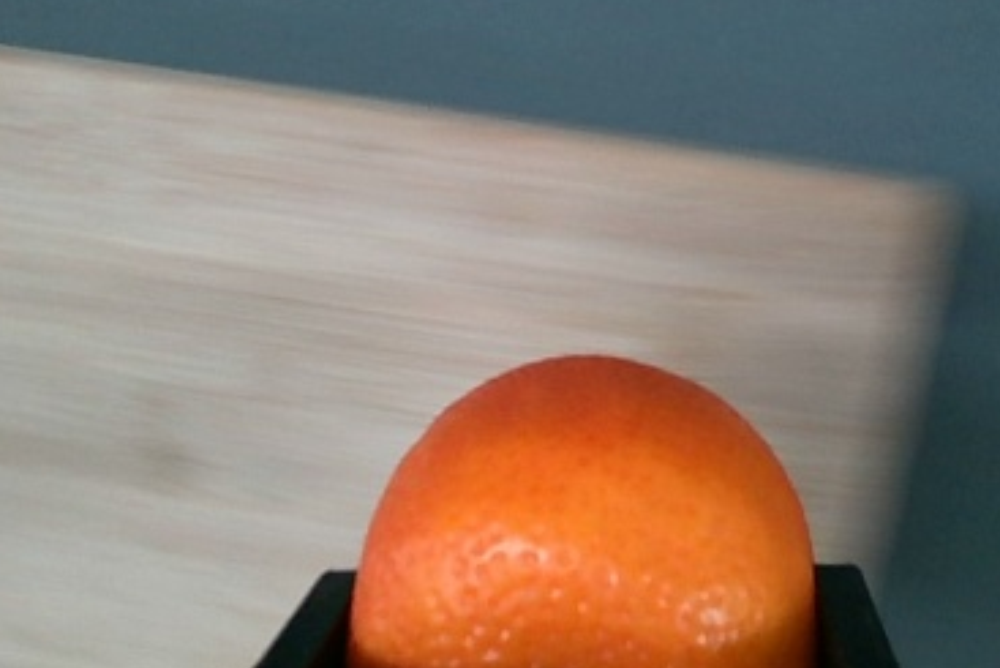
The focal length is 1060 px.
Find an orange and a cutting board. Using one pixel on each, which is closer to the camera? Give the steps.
Orange: at (581, 628), depth ≈ 12.3 cm
Cutting board: at (134, 323), depth ≈ 31.0 cm
Comparison: 12.3 < 31.0
Closer: orange
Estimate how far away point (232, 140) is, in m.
0.29
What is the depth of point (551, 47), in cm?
28.6
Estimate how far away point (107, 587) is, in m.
0.34
